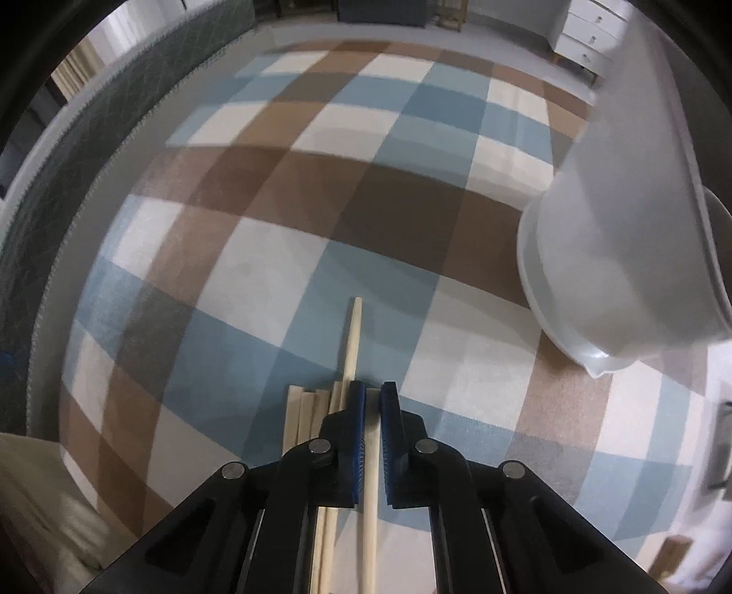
How far is the point at 515,214 from me, looking through this camera? Report lengths in cm. Format: JSON
=> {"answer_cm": 17.1}
Pick the farther one: the point at 344,460 or the point at 175,151. Format: JSON
=> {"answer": "point at 175,151"}
Next, the distance between the point at 344,460 and the point at 167,441. Report lengths in cm. Format: JSON
=> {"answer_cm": 15.5}
Report the depth value at the point at 138,285. Report lengths in cm. Format: JSON
=> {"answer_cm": 17.0}
As seen in the photo, which lies farther from the camera: the point at 498,208 or the point at 531,386? Format: JSON
=> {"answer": "point at 498,208"}
Please determine how far apart the point at 175,151 and the point at 531,386 are. Report lengths in cm. Format: JSON
=> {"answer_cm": 38.1}
What's the distance to the point at 167,441 from the camera position? Report lengths in cm. Format: JSON
=> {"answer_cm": 14.1}
So how far is the point at 498,208 from the point at 515,214? Report lengths in cm. Format: JSON
=> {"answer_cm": 1.3}
